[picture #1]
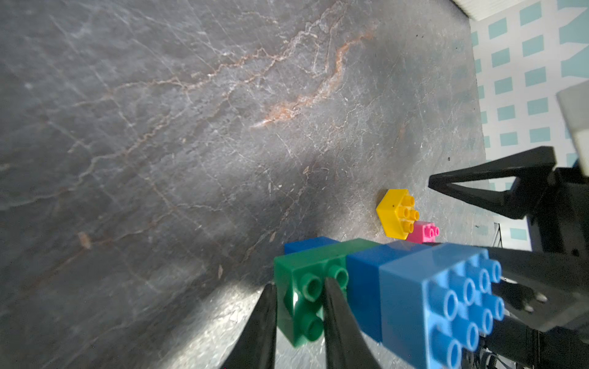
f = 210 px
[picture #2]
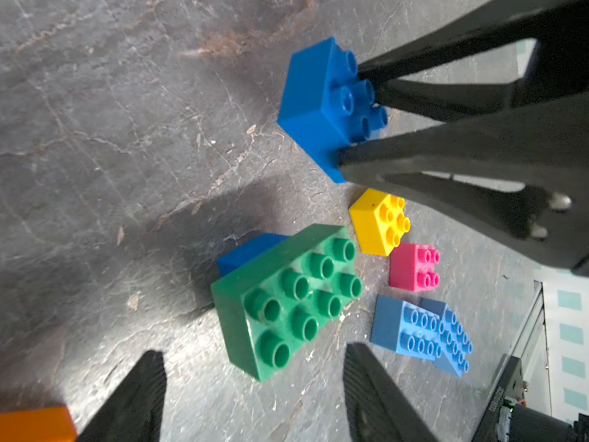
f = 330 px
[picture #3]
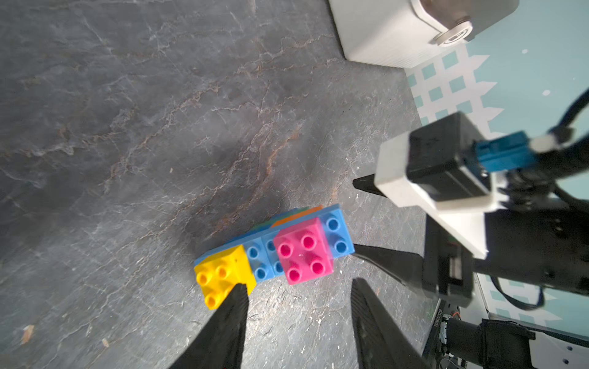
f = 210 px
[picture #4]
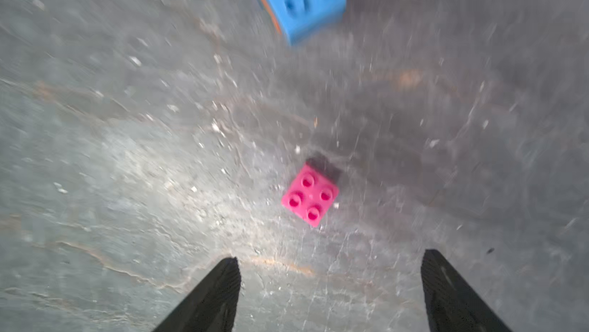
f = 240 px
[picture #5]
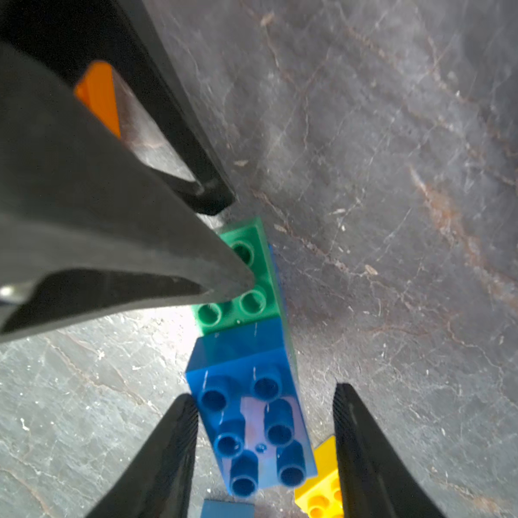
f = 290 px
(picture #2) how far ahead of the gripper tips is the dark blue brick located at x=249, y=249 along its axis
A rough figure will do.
about 6 centimetres
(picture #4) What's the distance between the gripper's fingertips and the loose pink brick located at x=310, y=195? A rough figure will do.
about 8 centimetres
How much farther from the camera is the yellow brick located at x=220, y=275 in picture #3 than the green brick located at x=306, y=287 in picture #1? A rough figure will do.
6 centimetres
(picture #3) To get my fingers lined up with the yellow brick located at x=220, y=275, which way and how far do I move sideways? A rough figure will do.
5 centimetres to the left
